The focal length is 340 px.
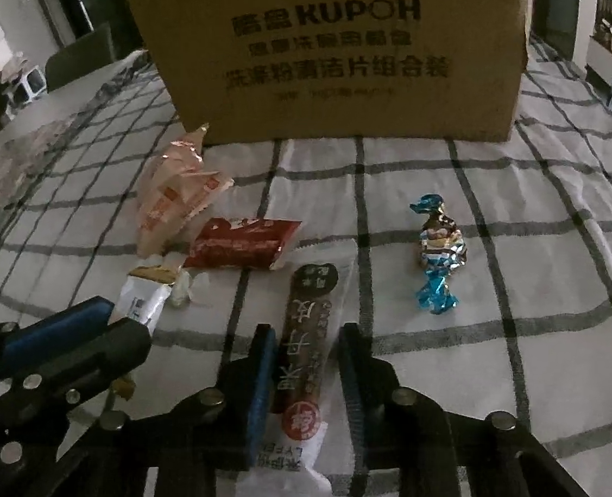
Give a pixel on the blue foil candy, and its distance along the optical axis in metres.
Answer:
(437, 260), 0.129 metres

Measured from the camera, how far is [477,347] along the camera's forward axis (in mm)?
116

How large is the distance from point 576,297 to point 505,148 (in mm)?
109

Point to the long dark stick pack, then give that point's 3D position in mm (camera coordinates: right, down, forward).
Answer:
[307,347], at (1, 35, 114)

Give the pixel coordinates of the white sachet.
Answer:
[144,301]

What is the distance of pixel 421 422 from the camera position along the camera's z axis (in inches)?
2.63

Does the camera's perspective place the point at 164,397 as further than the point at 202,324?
No

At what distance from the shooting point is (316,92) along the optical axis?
18.6 cm

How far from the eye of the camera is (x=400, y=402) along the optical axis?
0.07 metres

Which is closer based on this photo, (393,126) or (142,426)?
(142,426)

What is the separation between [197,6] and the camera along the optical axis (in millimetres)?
146

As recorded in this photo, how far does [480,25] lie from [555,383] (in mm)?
170

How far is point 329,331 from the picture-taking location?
0.386 ft

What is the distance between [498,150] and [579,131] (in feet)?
0.29

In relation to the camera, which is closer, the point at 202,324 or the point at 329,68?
the point at 202,324

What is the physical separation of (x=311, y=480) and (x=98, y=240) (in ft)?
0.66

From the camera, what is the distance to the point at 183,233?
176mm

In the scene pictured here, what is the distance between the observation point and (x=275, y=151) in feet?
0.71

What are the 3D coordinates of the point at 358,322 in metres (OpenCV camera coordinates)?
(0.022, 0.030, 0.134)

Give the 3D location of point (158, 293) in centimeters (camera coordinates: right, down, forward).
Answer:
(-5.7, 1.8, 12.1)
